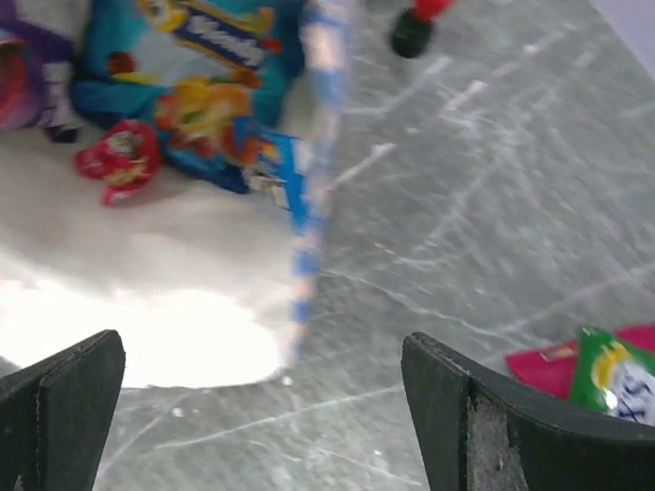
> If the two vertical halves of the frame changed places, would the blue packet at (212, 83) be found to the right of the centre line?
yes
> In a mirror-image copy of this photo, is the green packet at (613, 375) to the right or left of the blue packet at (212, 83)?
left
> If the photo is rotated 90 degrees clockwise, which ends up farther left: the blue packet at (212, 83) or the green packet at (613, 375)?
the green packet
> Suppose the gripper picks items starting from the bottom of the frame and working up. Which of the blue packet at (212, 83) or the green packet at (613, 375) does it pick second?
the blue packet
